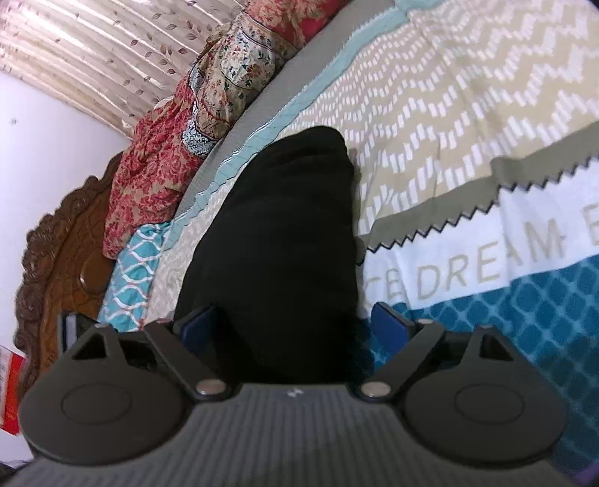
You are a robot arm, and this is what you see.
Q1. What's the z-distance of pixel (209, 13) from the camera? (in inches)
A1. About 35.5in.

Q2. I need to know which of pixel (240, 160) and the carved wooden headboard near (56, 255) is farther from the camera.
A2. The carved wooden headboard near (56, 255).

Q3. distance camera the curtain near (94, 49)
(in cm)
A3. About 94.5cm.

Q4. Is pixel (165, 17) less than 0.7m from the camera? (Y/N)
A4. N.

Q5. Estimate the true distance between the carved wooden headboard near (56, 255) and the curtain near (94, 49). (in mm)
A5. About 1101mm.

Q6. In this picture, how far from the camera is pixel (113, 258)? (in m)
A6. About 1.022m.

